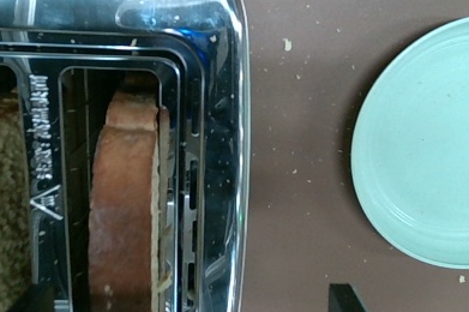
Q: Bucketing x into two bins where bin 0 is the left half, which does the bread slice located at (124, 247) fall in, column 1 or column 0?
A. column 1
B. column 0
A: B
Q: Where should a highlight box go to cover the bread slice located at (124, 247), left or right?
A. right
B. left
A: B
